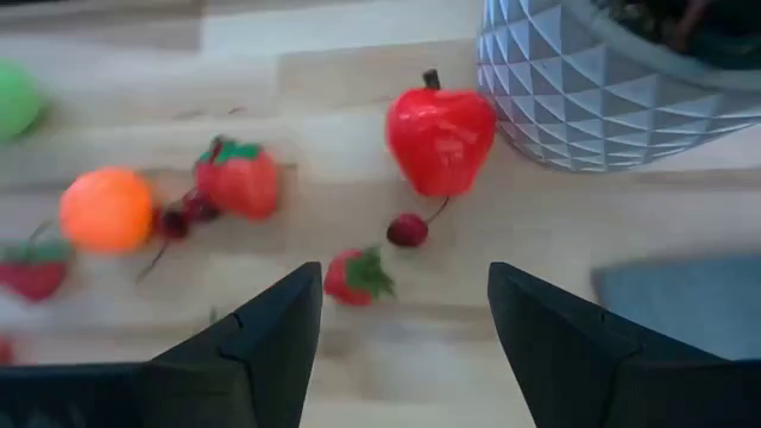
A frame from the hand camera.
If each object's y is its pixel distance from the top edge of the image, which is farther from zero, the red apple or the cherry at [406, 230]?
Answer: The cherry
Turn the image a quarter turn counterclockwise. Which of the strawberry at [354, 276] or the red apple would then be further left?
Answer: The red apple
